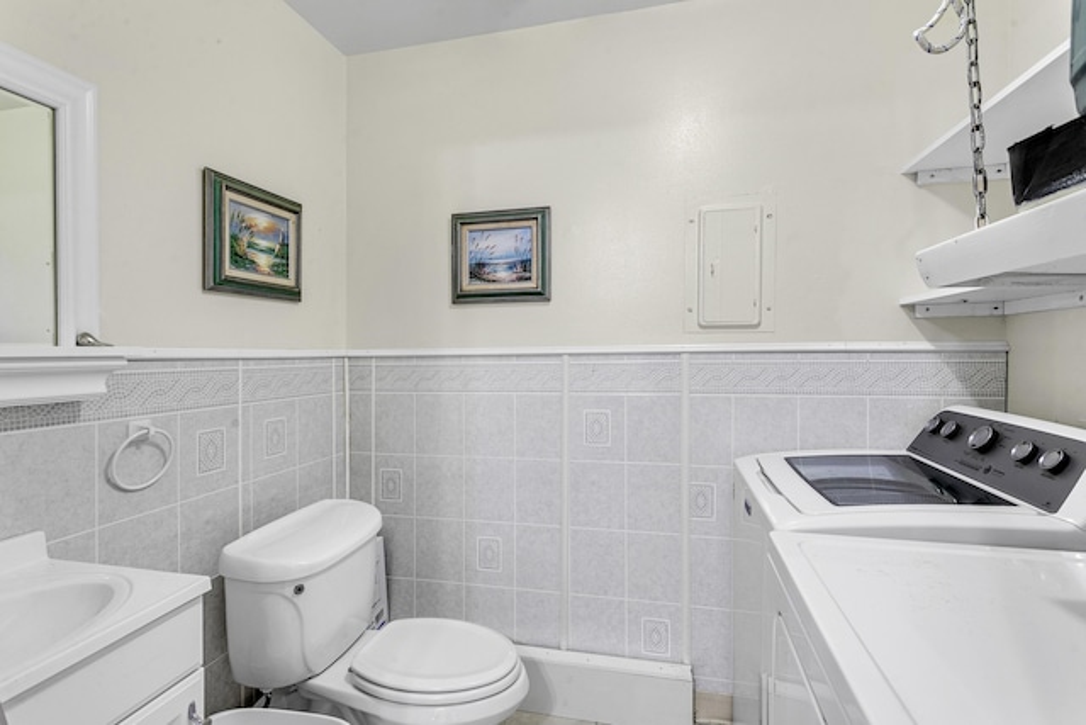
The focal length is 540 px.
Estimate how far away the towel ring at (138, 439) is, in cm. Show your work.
Opposite edges: (163, 429), (118, 491)
Physical size ~ 18.2 cm
Size in the image = sqrt((163 - 118)**2 + (491 - 429)**2) = 77 px
Distance = focal length * physical size / size in the image = 540 * 18.2 / 77 = 127.6 cm
